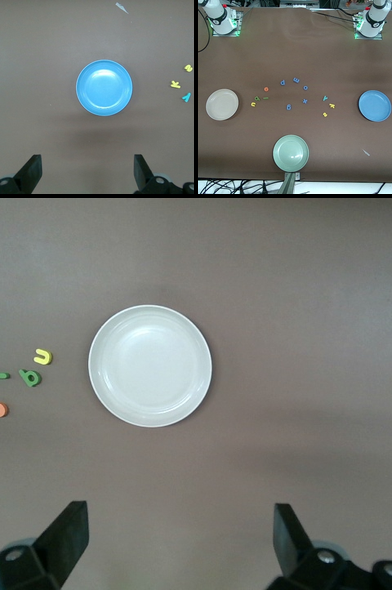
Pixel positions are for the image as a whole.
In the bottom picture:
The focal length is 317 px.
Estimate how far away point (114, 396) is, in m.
0.536
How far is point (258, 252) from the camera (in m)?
0.503
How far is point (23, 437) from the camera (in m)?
0.557
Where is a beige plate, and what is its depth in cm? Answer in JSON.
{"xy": [151, 364], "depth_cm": 53.1}
